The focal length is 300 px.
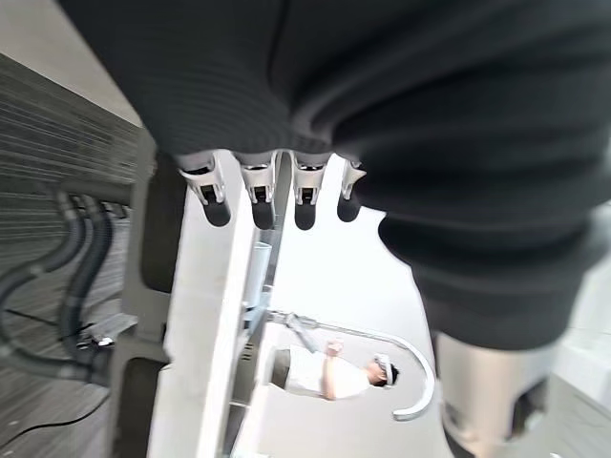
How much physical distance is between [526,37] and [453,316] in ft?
0.159

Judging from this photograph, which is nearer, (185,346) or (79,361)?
(185,346)

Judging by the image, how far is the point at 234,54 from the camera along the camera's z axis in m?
0.057

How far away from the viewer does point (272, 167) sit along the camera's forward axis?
0.476ft

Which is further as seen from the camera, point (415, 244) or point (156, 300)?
point (156, 300)

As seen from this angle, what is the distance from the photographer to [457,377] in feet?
0.226

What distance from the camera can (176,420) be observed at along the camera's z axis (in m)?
0.346

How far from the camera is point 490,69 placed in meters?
0.043

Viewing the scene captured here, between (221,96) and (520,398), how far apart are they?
0.307 ft

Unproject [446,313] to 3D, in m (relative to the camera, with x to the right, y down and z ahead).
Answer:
(0.028, 0.014, 0.064)

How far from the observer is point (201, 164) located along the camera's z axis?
0.114 m

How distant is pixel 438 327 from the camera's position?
0.221 ft

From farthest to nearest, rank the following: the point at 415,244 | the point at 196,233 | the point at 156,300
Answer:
the point at 156,300
the point at 196,233
the point at 415,244

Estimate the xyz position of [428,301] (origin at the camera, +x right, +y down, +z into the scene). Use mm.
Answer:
(25, 12, 66)

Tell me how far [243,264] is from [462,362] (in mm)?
286

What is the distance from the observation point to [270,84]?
0.200 feet

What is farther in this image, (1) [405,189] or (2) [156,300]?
(2) [156,300]

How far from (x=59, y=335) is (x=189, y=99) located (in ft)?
2.433

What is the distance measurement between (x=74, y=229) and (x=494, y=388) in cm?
74.1

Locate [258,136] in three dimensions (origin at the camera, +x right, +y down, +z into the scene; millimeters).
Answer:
(-15, -29, 80)

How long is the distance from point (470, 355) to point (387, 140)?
0.160 feet

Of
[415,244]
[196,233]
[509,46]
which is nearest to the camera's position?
[509,46]

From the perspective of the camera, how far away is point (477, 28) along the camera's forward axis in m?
0.039
